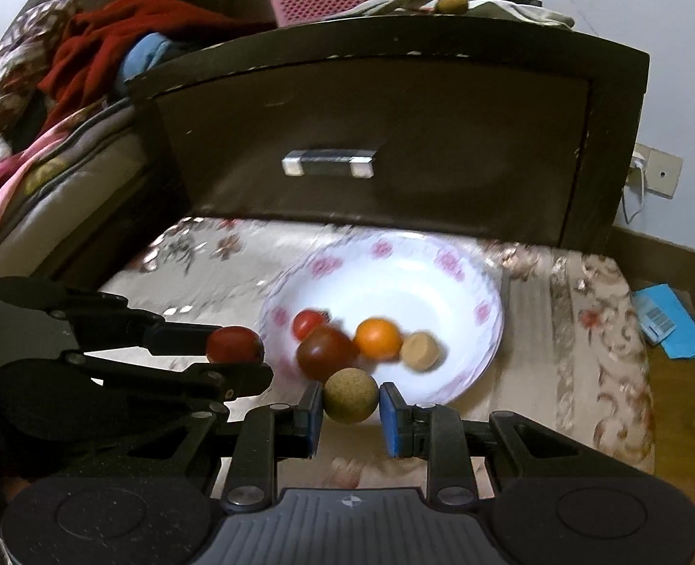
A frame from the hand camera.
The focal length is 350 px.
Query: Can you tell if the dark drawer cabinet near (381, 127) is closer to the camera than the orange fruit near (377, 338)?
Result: No
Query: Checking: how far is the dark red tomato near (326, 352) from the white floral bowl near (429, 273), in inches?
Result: 4.7
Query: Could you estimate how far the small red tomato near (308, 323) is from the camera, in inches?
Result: 10.3
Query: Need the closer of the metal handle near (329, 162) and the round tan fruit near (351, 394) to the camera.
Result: round tan fruit
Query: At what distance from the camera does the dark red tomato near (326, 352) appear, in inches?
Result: 9.0
